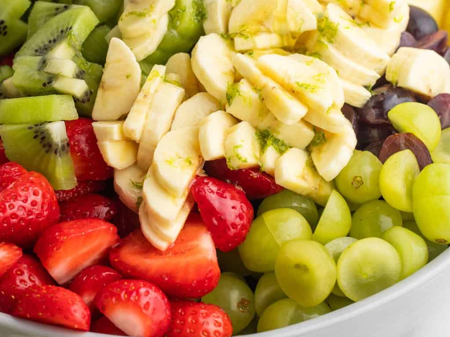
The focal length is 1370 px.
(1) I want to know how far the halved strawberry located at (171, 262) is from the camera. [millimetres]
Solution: around 440 mm
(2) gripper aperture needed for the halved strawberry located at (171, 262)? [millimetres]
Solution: around 26 mm
